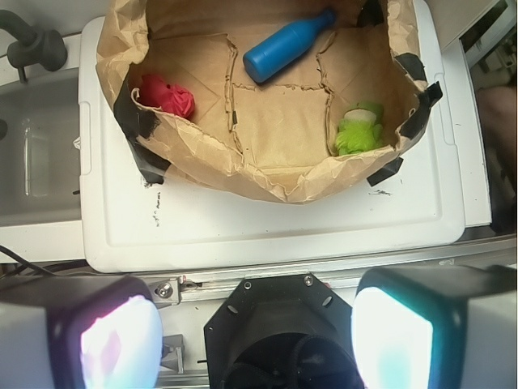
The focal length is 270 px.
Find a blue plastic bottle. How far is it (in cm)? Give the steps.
Location: (294, 40)
Endpoints: (281, 29), (300, 56)
Apparent span = sqrt((300 - 281)^2 + (56 - 29)^2) = 33 px
Physical span: about 3.3 cm
Depth = focal length * physical span / apparent span = 270 * 3.3 / 33 = 27.0 cm
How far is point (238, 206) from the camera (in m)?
0.285
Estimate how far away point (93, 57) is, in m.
0.302
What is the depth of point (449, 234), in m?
0.277
